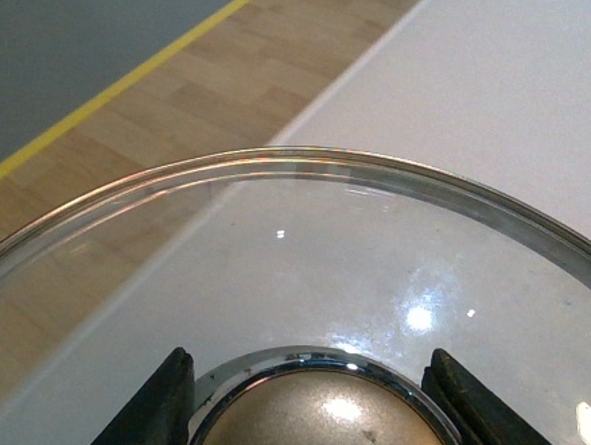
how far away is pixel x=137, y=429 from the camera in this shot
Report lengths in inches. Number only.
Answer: 2.7
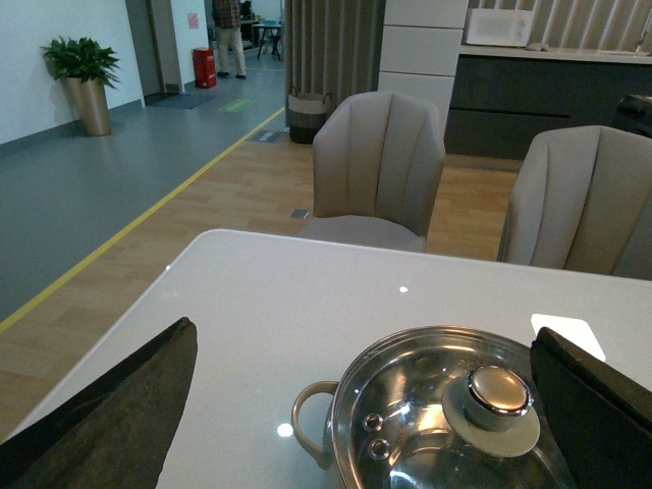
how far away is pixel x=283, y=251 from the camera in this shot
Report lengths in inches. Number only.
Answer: 31.9
